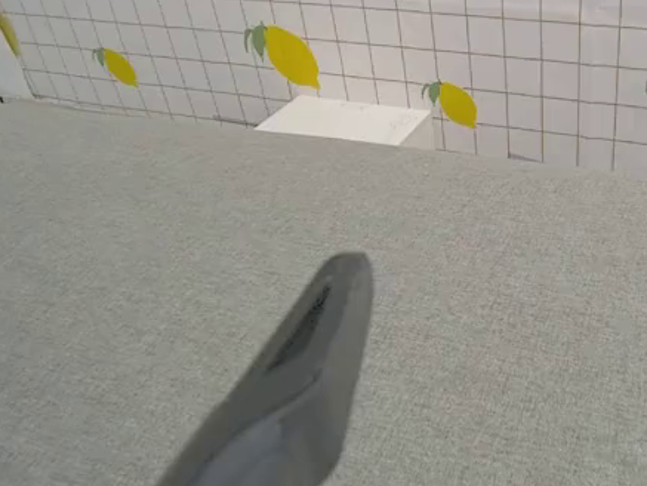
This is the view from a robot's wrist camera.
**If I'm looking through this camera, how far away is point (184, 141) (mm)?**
Maybe 501 mm.

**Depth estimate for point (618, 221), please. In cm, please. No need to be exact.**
Estimated at 34 cm.

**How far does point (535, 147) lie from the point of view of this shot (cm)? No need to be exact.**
About 87 cm from the camera.

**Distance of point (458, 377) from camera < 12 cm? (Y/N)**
N

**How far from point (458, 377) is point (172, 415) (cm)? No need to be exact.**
Roughly 11 cm in a straight line.

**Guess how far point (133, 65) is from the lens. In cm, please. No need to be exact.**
Close to 117 cm.

